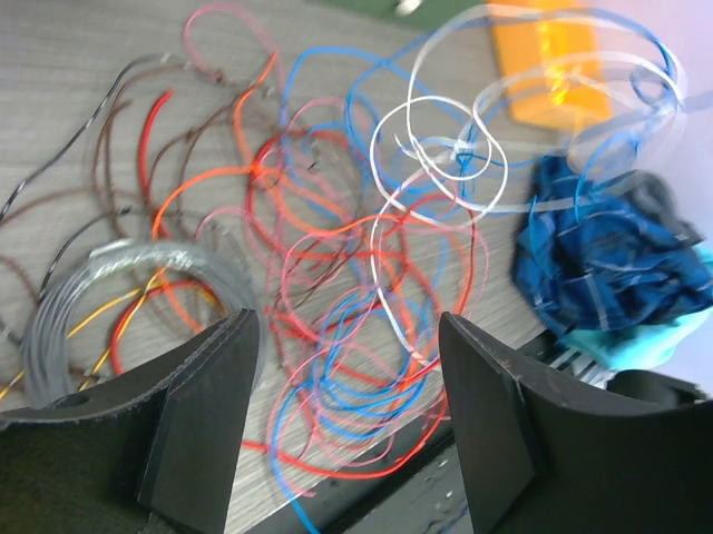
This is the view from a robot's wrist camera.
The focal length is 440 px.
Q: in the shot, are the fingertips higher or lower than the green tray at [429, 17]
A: lower
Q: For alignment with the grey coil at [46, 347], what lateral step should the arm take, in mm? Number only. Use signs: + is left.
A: +137
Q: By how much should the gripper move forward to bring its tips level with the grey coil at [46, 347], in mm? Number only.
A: 18
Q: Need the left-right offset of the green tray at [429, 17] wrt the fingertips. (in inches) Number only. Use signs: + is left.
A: -3.1
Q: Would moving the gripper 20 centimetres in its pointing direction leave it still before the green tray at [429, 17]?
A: yes
